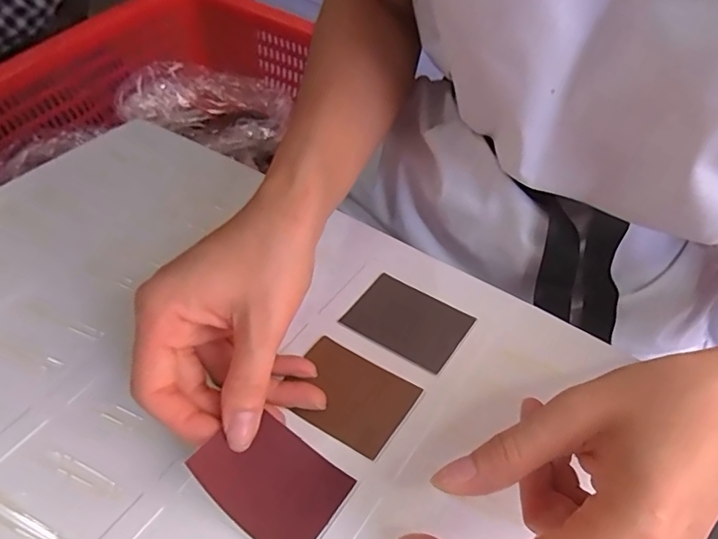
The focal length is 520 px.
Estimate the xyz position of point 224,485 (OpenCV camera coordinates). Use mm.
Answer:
(-59, 98, 233)

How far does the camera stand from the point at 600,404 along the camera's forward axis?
6.86 inches

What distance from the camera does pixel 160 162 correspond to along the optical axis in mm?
396

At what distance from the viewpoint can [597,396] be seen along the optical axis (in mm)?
178

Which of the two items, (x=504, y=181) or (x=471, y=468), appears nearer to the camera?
(x=471, y=468)

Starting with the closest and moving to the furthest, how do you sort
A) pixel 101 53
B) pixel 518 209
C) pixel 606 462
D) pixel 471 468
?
1. pixel 606 462
2. pixel 471 468
3. pixel 518 209
4. pixel 101 53

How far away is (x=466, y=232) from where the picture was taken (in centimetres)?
35.4

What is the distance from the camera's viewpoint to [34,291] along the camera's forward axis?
0.333 meters

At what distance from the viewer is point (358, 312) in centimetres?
31.5

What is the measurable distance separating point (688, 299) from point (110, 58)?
719 millimetres

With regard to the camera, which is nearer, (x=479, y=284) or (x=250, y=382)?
(x=250, y=382)

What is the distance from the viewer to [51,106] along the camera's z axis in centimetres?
69.2

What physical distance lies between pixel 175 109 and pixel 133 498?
586 mm

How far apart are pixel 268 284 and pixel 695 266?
27.5 cm

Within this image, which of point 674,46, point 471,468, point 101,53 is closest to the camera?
point 471,468

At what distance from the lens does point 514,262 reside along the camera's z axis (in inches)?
13.17

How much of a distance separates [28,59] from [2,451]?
0.544 m

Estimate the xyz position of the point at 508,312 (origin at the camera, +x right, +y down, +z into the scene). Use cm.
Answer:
(9.6, 2.8, 31.8)

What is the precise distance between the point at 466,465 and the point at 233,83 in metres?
0.681

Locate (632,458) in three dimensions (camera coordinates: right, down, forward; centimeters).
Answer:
(8.9, 6.1, 15.4)

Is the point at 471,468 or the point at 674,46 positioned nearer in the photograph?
the point at 471,468

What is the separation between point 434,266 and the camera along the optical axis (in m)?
0.348

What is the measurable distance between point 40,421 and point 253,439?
11.6cm
